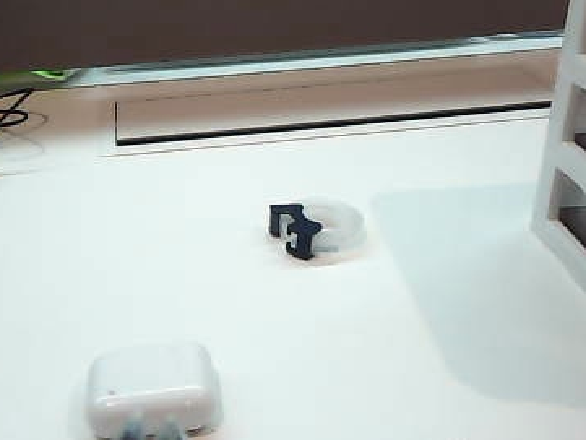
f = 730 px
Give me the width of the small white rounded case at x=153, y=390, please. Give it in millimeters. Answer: 38 mm
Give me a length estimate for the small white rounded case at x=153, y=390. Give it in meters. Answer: 0.058 m
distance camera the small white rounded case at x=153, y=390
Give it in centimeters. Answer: 31.7 cm
